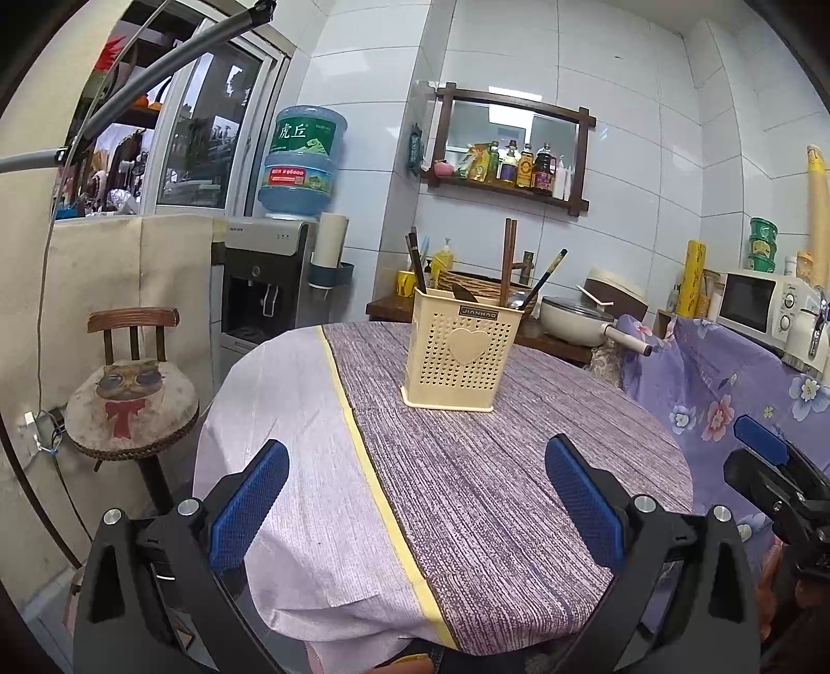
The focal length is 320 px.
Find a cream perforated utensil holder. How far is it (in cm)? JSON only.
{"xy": [459, 342], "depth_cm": 40.1}
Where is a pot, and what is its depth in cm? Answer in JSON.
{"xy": [569, 321], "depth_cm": 93.9}
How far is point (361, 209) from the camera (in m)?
1.046
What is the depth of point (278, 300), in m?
0.917
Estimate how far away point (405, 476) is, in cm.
28.9
